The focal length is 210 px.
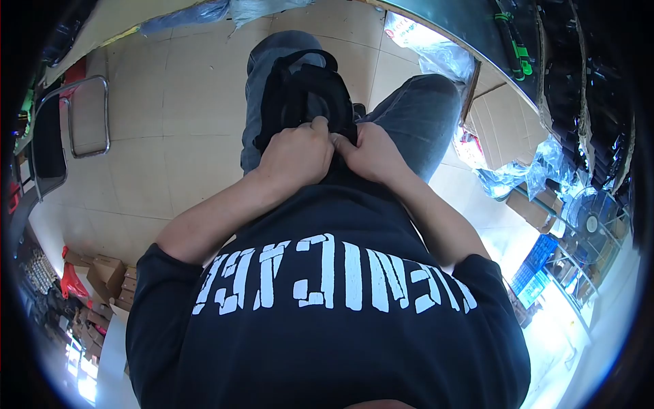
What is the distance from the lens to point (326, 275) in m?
0.165

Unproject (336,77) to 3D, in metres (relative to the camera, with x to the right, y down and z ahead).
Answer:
(0.010, -0.153, 0.222)

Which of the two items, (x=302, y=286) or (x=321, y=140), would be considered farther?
(x=321, y=140)

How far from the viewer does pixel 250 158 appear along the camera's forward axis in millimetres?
348

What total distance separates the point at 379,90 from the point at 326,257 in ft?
4.198

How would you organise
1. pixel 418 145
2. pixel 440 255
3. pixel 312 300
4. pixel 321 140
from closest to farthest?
pixel 312 300
pixel 321 140
pixel 440 255
pixel 418 145

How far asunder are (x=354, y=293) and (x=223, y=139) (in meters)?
0.992

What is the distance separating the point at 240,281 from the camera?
0.162m

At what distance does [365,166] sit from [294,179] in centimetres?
9.3

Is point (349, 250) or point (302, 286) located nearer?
point (302, 286)

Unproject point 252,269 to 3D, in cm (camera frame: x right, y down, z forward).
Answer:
(-6.7, 6.0, 17.1)

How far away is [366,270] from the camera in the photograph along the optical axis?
0.582ft

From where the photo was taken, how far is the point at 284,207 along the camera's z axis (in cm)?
25.2

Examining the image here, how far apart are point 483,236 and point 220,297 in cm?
222.2

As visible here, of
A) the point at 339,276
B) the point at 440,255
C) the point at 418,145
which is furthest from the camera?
the point at 418,145

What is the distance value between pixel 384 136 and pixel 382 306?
0.710 feet

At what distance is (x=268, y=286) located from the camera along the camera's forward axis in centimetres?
15.3

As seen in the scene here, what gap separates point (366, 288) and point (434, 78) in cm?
46.1

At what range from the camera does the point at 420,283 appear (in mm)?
179

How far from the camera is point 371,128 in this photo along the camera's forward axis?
0.271 meters

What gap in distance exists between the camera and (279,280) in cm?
15.9

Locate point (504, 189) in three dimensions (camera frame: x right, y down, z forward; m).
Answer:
(1.207, -0.090, 1.046)
